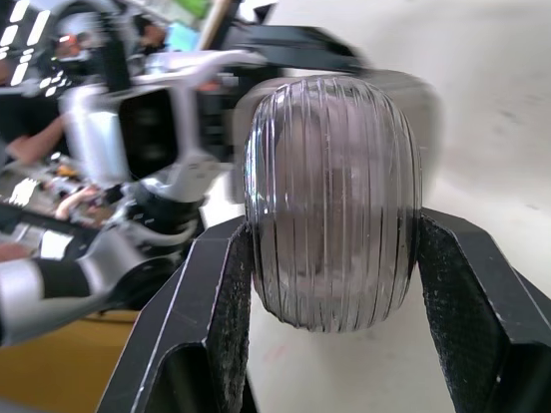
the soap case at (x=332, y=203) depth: 84 millimeters
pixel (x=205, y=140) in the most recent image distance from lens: 200 millimeters
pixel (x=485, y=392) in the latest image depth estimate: 60 millimeters
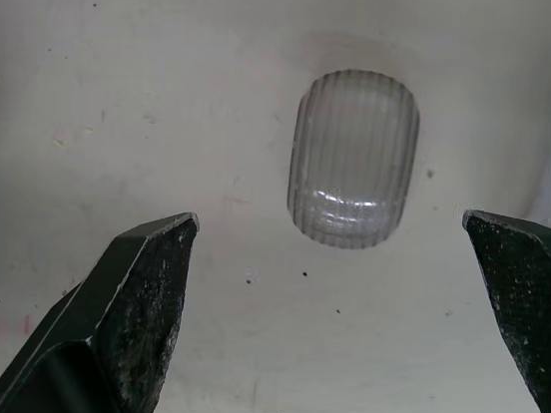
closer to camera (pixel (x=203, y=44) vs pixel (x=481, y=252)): pixel (x=481, y=252)
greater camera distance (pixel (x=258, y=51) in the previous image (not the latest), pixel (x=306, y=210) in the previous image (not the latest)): pixel (x=258, y=51) in the previous image (not the latest)
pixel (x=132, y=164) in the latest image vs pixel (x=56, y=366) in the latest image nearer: pixel (x=56, y=366) in the latest image
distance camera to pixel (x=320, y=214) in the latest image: 148 millimeters
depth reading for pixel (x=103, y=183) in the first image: 193 millimeters
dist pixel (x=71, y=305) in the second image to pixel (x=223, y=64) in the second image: 116 millimeters
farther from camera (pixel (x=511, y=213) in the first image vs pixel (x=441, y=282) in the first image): pixel (x=511, y=213) in the first image
